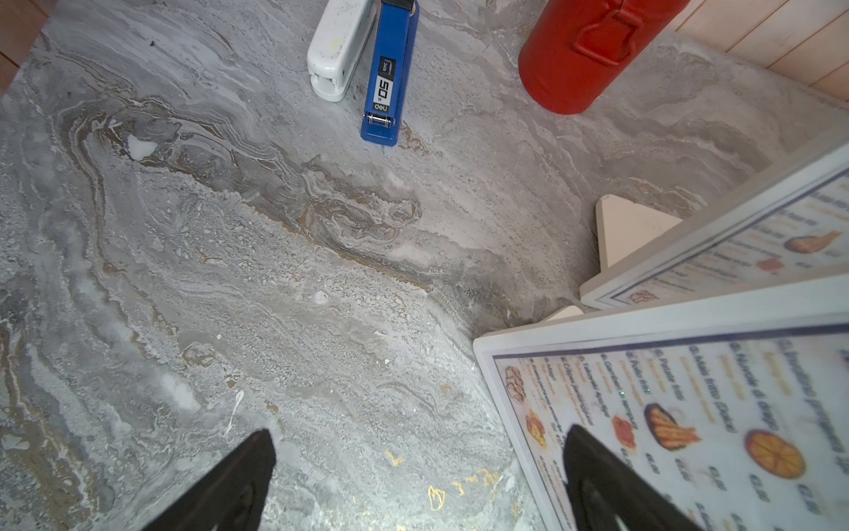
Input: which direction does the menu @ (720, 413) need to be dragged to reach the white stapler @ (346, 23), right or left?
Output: Left.
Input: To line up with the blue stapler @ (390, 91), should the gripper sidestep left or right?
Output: Left.
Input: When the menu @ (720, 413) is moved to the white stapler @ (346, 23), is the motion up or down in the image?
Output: Up.
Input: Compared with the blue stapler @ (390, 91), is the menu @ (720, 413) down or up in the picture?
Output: Down.
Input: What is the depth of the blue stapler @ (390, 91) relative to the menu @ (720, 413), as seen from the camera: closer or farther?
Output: Farther.
